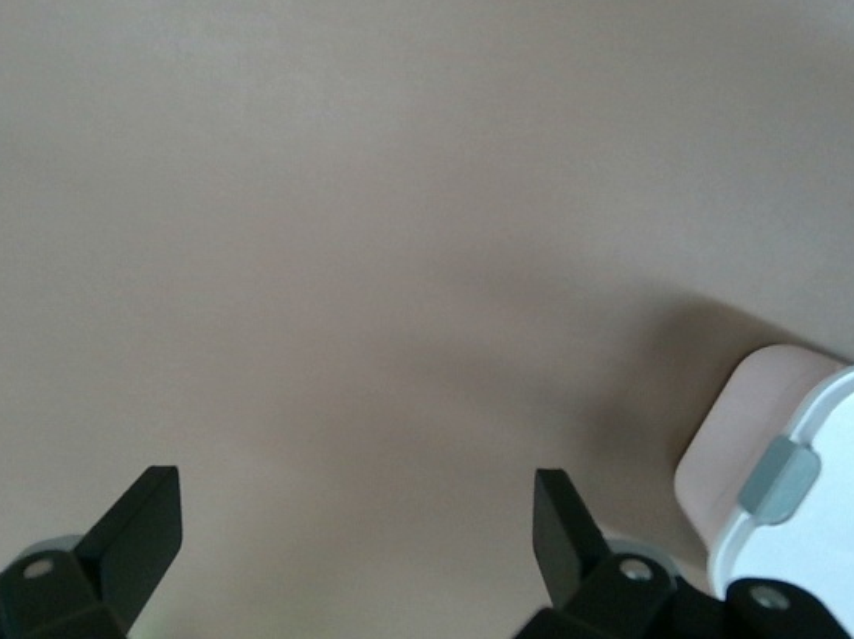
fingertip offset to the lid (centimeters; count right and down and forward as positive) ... 32.0, 15.4, 27.4
